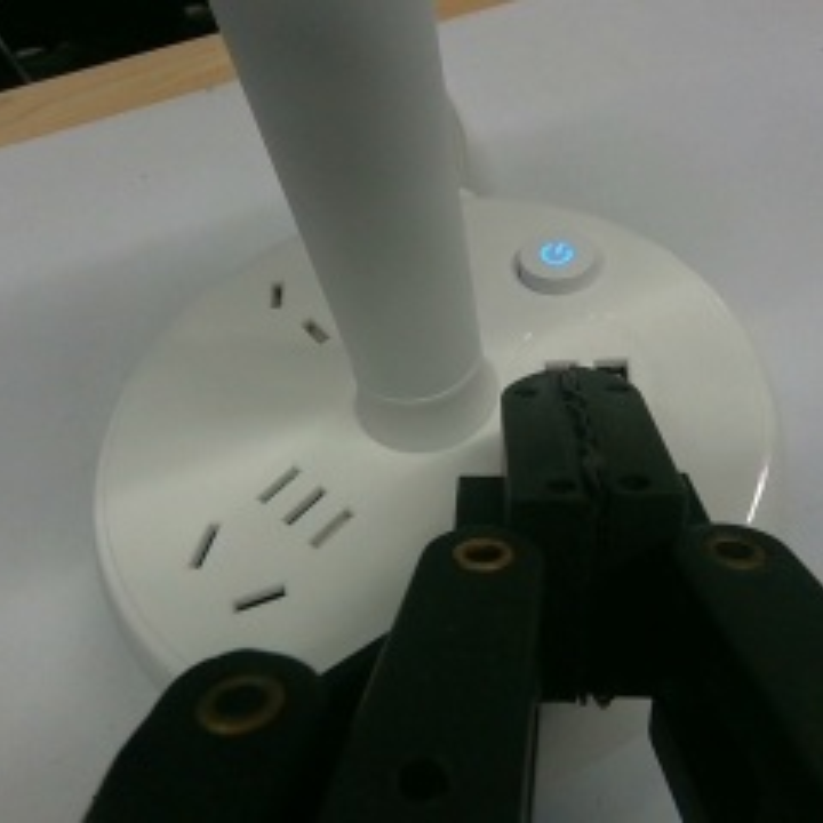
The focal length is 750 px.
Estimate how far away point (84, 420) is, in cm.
17.2
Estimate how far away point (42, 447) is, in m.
0.17
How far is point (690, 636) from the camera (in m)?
0.07
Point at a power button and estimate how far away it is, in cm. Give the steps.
Location: (557, 265)
Edges: (516, 264), (598, 264)
Size in the image = 598 − 516 = 82 px
True size ≈ 1.6 cm
Distance from the camera = focal length × true size / size in the image = 750 × 1.6 / 82 = 14.6 cm
